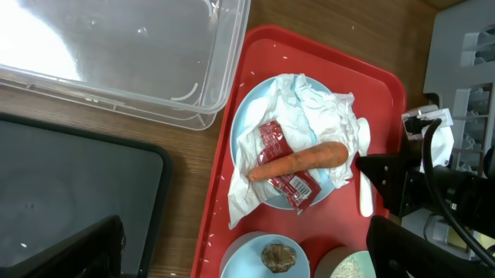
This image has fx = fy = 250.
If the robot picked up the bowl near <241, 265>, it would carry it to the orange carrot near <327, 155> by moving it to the right in the frame.
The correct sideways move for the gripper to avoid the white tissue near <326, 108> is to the left.
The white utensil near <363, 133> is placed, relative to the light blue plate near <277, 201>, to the right in this shot.
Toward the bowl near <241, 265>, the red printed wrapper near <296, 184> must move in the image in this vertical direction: down.
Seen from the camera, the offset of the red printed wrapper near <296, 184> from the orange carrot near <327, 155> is 4.0 cm to the left, 4.1 cm down and 0.7 cm forward.
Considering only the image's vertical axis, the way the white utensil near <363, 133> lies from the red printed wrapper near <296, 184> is up.
